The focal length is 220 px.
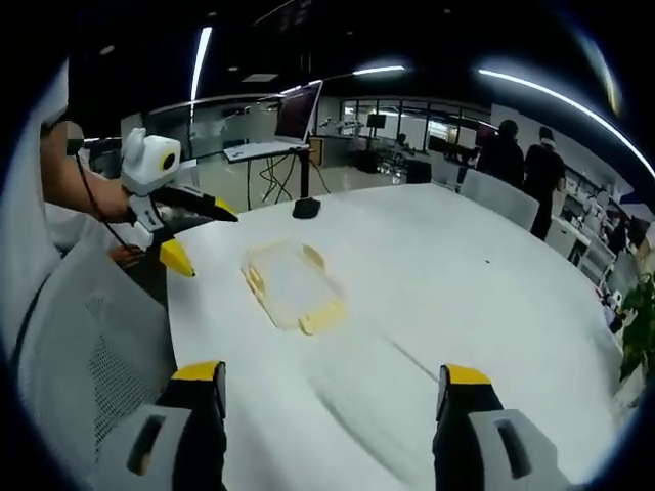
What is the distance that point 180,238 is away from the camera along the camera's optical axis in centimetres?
40.7

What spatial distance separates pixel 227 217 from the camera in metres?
0.294

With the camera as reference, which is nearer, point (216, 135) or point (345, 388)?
point (345, 388)

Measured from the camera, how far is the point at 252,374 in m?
0.196

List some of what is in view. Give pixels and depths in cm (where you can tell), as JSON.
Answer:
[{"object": "mesh chair", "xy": [92, 348]}, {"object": "table", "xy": [461, 276], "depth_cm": 35.5}, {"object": "container", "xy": [292, 284], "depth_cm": 31.7}]

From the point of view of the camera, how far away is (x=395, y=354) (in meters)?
0.227

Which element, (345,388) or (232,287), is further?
(232,287)

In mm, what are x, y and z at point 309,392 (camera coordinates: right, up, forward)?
(-19, -133, 187)

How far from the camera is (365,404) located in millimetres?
177

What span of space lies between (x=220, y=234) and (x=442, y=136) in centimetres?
485.6

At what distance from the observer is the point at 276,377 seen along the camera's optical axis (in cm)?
19.7

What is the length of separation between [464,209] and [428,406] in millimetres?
771

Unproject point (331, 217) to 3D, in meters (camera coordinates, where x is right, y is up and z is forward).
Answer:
(0.006, 0.104, 0.520)

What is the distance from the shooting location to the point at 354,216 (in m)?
0.537

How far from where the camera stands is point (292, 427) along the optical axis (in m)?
0.154

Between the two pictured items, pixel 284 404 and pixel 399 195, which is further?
pixel 399 195

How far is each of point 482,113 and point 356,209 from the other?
4.621 m
